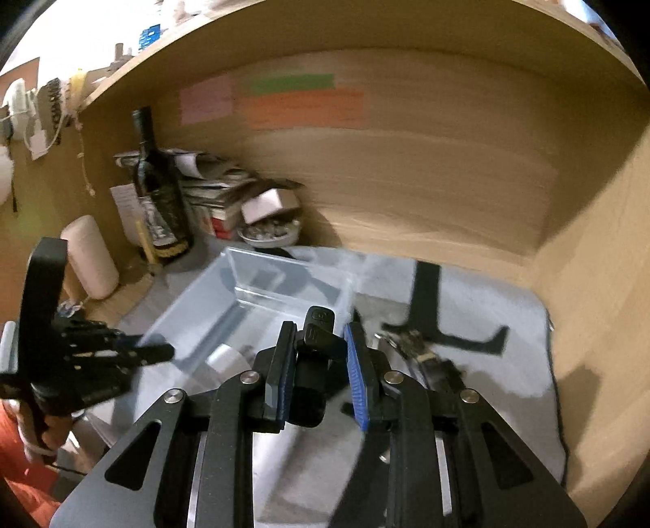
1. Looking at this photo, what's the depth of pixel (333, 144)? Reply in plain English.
The distance from the camera to pixel (333, 144) is 354 millimetres.
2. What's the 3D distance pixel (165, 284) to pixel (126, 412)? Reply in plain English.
From pixel (165, 284) to pixel (126, 412) it is 218 millimetres.
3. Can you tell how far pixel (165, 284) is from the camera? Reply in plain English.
Seen from the camera, pixel (165, 284) lies at a depth of 351 millimetres.
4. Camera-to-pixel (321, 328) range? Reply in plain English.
Pixel (321, 328) has a depth from the camera of 124 millimetres.
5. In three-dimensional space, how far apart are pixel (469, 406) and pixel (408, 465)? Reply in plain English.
In the real scene, pixel (469, 406) and pixel (408, 465) are separated by 31 millimetres, point to point.
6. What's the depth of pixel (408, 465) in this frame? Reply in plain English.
The distance from the camera to pixel (408, 465) comes out to 44 millimetres.
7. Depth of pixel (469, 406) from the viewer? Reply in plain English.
From the viewpoint of this photo, pixel (469, 406) is 60 millimetres away.
